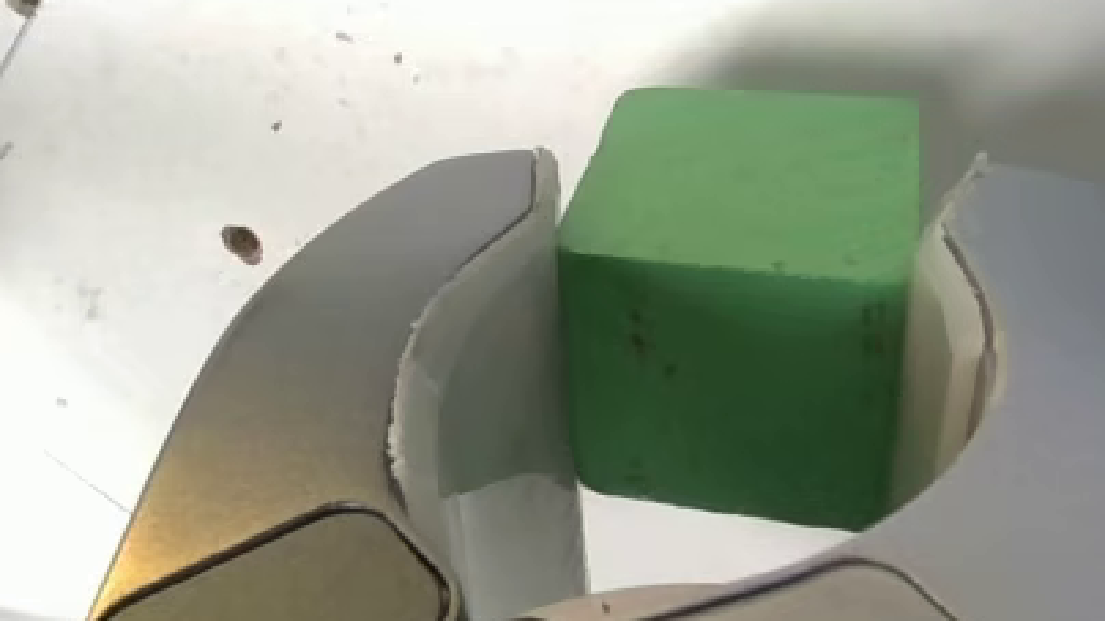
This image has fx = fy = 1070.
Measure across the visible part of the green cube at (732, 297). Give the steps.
Actual size ≈ 5.2 cm
Edge pixels: (710, 509), (755, 90)
Size in the image = √((755 − 710)² + (509 − 90)²) = 421 px
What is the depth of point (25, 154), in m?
0.239
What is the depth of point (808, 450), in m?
0.115
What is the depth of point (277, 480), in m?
0.078
